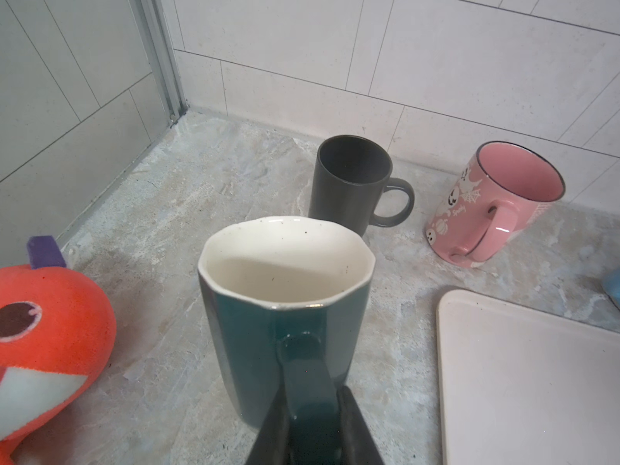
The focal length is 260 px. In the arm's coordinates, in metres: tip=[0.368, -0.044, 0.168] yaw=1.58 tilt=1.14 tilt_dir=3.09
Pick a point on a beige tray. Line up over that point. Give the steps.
Beige tray: pixel (557, 391)
Where the gripper would land: (288, 431)
Error right in the picture ≈ 0.262 m
Error up in the picture ≈ 0.031 m
Picture right, in the arm's axes = (cos(yaw), sin(yaw)) = (cos(1.58), sin(1.58)) = (-0.009, 1.000)
Picture up, in the arm's axes = (-sin(yaw), cos(yaw)) = (-1.000, -0.009)
Move = error right · picture right + error up · picture up = 0.262 · (-0.009, 1.000) + 0.031 · (-1.000, -0.009) = (-0.033, 0.262) m
Target = tip + move = (0.368, -0.044) + (-0.033, 0.262) = (0.335, 0.218) m
Length of the move = √((-0.033)² + 0.262²) = 0.264 m
Lined up already (within 0.02 m)? 0.264 ≥ 0.02, so no
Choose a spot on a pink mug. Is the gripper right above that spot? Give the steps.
Pink mug: pixel (495, 209)
Where the gripper would land: (288, 431)
Error right in the picture ≈ 0.186 m
Error up in the picture ≈ 0.159 m
Picture right, in the arm's axes = (cos(yaw), sin(yaw)) = (cos(1.58), sin(1.58)) = (-0.009, 1.000)
Picture up, in the arm's axes = (-sin(yaw), cos(yaw)) = (-1.000, -0.009)
Move = error right · picture right + error up · picture up = 0.186 · (-0.009, 1.000) + 0.159 · (-1.000, -0.009) = (-0.161, 0.185) m
Target = tip + move = (0.368, -0.044) + (-0.161, 0.185) = (0.207, 0.141) m
Length of the move = √((-0.161)² + 0.185²) = 0.245 m
Lined up (within 0.02 m)? 0.245 ≥ 0.02, so no
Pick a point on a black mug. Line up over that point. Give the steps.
Black mug: pixel (340, 202)
Where the gripper would land: (288, 431)
Error right in the picture ≈ 0.042 m
Error up in the picture ≈ 0.184 m
Picture right, in the arm's axes = (cos(yaw), sin(yaw)) = (cos(1.58), sin(1.58)) = (-0.009, 1.000)
Picture up, in the arm's axes = (-sin(yaw), cos(yaw)) = (-1.000, -0.009)
Move = error right · picture right + error up · picture up = 0.042 · (-0.009, 1.000) + 0.184 · (-1.000, -0.009) = (-0.184, 0.040) m
Target = tip + move = (0.368, -0.044) + (-0.184, 0.040) = (0.184, -0.004) m
Length of the move = √((-0.184)² + 0.040²) = 0.188 m
Lined up already (within 0.02 m)? 0.188 ≥ 0.02, so no
